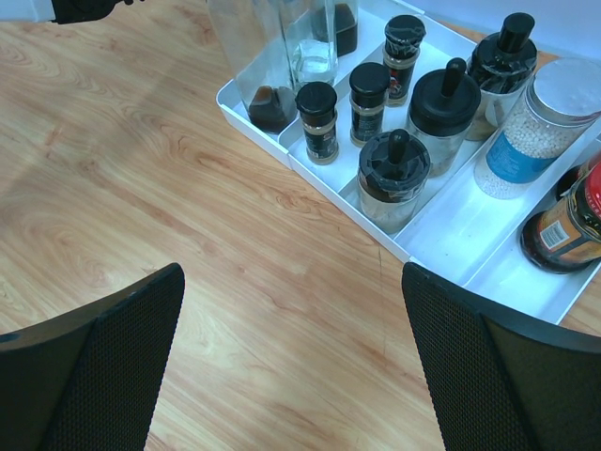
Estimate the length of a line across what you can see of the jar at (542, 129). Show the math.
True size: about 5.8 cm
Edge pixels: (517, 103), (564, 151)
Apparent size = sqrt((564 - 517)^2 + (151 - 103)^2) = 67 px
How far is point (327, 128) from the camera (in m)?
0.38
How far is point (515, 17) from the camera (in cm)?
31.6
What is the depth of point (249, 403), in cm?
37.2
